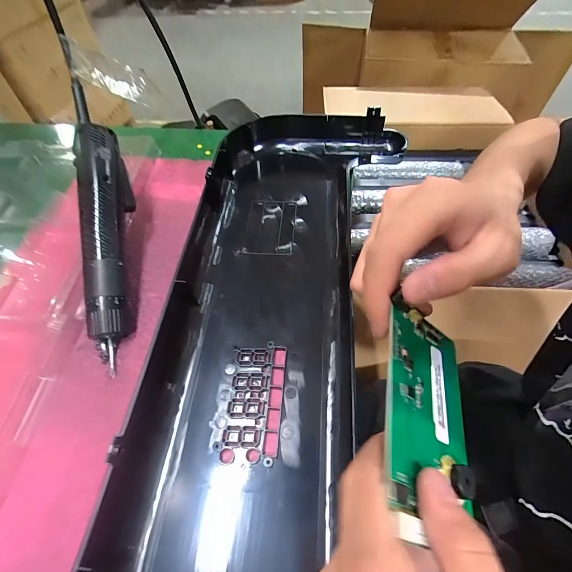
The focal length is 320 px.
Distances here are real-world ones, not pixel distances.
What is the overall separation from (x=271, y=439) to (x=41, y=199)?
0.38 meters

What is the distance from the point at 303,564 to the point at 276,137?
0.40 meters

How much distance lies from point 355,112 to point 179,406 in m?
1.18

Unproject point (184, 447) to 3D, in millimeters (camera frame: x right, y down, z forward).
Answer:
(-70, 112, 224)

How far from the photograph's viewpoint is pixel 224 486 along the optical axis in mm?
210

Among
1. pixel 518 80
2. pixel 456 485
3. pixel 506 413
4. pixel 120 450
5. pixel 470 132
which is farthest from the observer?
pixel 518 80

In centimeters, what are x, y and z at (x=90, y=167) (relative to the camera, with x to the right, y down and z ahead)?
(-17.1, -10.4, 28.4)

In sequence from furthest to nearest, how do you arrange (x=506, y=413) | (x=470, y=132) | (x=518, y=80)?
1. (x=518, y=80)
2. (x=470, y=132)
3. (x=506, y=413)

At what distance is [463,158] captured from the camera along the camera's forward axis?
0.88 m

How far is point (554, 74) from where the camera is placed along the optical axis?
1110 mm

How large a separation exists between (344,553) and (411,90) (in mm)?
1215

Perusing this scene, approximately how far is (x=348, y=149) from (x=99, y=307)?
321 mm

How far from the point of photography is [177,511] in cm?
20.3

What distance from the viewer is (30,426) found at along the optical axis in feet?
0.77

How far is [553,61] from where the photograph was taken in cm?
107.2

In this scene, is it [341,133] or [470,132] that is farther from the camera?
[470,132]

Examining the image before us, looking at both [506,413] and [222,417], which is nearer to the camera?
[222,417]

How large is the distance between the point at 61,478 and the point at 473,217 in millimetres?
302

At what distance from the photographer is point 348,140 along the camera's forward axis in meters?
0.39

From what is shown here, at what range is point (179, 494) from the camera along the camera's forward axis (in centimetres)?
20.8

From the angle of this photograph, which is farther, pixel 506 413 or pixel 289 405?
pixel 506 413

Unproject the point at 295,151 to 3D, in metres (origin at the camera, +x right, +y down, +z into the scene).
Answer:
(0.012, -0.167, 0.404)

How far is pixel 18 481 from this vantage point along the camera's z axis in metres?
0.22
